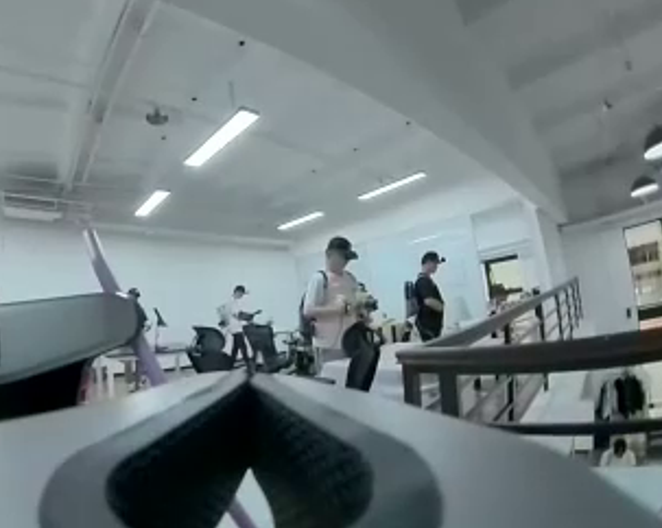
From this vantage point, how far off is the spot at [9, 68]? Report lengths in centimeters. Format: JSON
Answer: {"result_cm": 179.7}
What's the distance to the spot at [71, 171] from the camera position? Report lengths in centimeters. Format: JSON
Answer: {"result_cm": 377.8}
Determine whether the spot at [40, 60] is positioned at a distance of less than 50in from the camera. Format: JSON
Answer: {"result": false}
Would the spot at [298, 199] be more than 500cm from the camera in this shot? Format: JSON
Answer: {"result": true}
